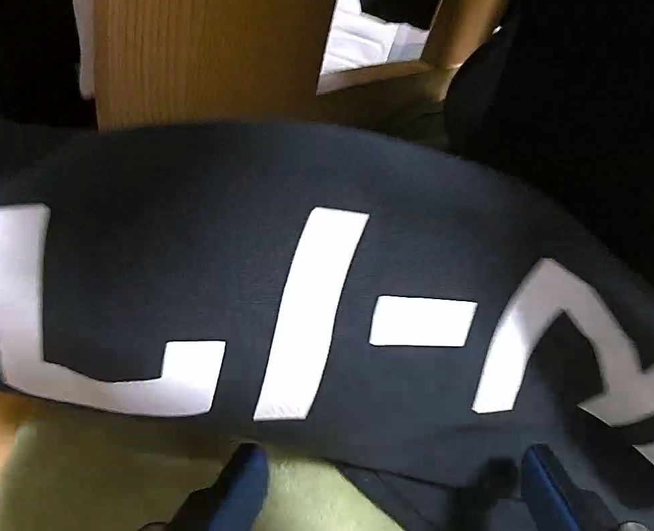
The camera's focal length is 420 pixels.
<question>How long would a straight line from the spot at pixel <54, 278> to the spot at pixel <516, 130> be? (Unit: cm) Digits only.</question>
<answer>13.2</answer>
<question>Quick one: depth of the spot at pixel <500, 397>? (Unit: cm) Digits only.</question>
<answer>10.2</answer>
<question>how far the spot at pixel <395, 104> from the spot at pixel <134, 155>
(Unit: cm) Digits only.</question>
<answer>20.9</answer>
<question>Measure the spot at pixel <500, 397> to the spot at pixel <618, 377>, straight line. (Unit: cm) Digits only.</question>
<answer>3.6</answer>
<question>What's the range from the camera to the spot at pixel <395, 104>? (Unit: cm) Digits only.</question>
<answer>24.9</answer>
